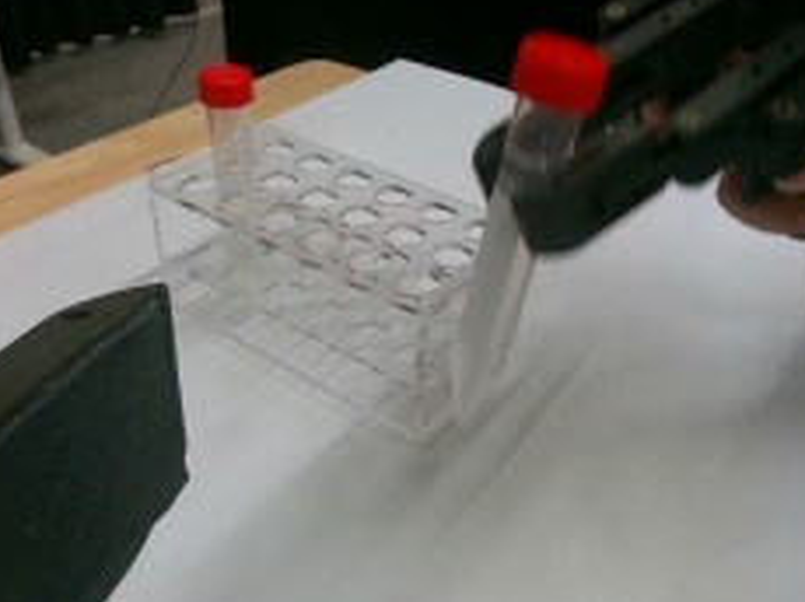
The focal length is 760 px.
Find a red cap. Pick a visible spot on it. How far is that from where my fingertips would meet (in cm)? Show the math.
Where the fingertips would meet: pixel (540, 338), depth ~ 11.4 cm
Red cap: pixel (561, 71), depth ~ 17.1 cm
Forward = object depth - fingertip depth = 17.1 - 11.4 = 5.7 cm
Right of the fingertips ~ 1.0 cm
Down from the fingertips ~ -5.6 cm
Straight-line distance = sqrt(forward**2 + right**2 + down**2) = sqrt(5.7**2 + 1.0**2 + (-5.6)**2) = 8.1 cm
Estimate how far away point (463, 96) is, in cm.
63.4
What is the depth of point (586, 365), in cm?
36.8
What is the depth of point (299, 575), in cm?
26.3
